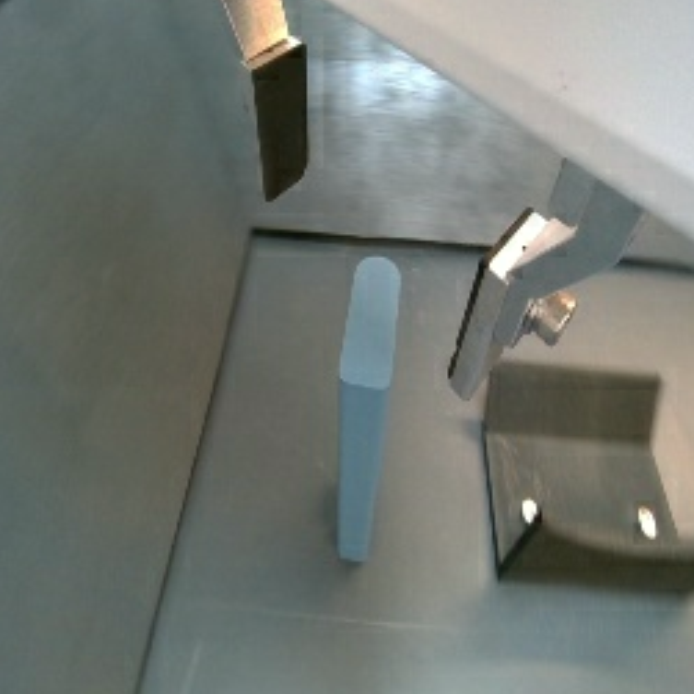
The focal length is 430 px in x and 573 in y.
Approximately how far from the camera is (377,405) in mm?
167

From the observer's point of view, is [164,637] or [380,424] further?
[164,637]

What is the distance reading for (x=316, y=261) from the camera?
40.4 centimetres

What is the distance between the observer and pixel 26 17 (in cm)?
28.4

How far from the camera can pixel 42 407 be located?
234mm

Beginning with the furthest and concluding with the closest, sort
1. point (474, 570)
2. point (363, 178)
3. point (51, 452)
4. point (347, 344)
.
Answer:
point (363, 178) → point (474, 570) → point (51, 452) → point (347, 344)

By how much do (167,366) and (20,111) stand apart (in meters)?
0.149

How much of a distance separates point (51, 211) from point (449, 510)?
296mm

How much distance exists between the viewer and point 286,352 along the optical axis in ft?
1.161

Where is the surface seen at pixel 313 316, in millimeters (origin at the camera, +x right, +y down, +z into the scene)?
(-29, -20, 372)

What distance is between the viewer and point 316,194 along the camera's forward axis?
15.94 inches

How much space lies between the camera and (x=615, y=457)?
30.8cm

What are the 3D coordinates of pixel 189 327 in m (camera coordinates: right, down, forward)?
(-0.120, -0.011, 0.326)

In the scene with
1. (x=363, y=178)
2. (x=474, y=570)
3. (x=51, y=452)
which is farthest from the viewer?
(x=363, y=178)

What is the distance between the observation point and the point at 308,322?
370mm

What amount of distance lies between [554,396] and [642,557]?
0.097m

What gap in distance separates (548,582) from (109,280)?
318mm

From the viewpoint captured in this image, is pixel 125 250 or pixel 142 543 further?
pixel 125 250

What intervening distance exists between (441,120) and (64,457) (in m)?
0.353

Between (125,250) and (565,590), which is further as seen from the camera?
(125,250)

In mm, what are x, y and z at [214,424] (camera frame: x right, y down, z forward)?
(-99, 43, 322)

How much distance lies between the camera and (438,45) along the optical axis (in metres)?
0.075

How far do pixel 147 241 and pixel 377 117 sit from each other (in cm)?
21.7
